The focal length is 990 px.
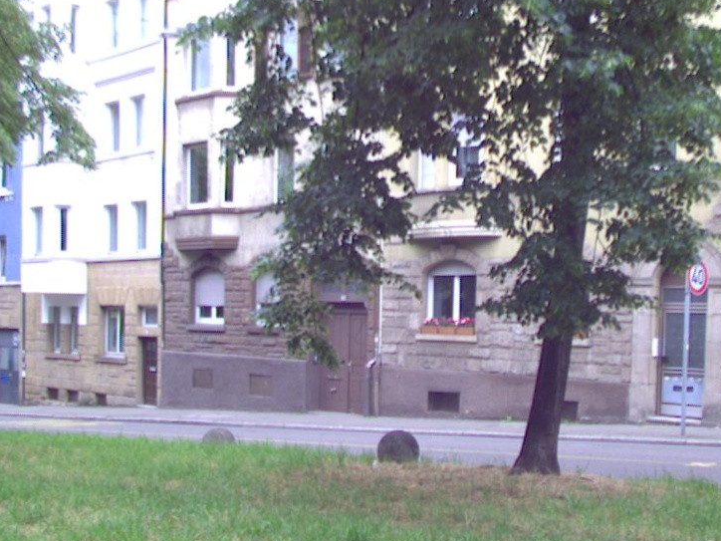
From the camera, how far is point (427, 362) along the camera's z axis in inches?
902

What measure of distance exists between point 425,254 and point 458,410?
3.60 m

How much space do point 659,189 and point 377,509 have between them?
317cm

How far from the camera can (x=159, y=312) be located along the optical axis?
1194 inches

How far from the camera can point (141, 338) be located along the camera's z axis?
102 feet

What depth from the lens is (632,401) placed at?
19182 millimetres

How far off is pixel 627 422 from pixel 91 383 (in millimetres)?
19701

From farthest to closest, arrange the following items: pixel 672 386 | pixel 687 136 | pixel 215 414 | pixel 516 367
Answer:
pixel 215 414, pixel 516 367, pixel 672 386, pixel 687 136

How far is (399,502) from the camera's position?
7.77m

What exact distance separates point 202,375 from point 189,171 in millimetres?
5715

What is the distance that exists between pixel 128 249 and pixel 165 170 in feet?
9.80

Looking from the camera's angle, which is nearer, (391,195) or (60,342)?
(391,195)

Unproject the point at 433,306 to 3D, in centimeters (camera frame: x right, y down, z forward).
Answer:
(173, 85, 2345)

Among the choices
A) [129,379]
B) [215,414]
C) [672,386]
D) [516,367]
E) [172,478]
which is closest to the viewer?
[172,478]

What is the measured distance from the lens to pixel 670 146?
743cm

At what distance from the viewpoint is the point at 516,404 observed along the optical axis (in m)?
21.1

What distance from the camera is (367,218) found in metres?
9.03

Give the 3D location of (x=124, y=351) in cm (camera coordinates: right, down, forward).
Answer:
(-809, 273, 3417)

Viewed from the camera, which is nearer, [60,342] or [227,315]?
[227,315]

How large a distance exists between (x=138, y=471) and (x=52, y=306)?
26133 millimetres

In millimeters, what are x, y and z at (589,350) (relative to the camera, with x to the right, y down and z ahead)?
(4653, 1592, 20074)

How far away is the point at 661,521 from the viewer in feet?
21.0

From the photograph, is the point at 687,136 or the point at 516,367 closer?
the point at 687,136
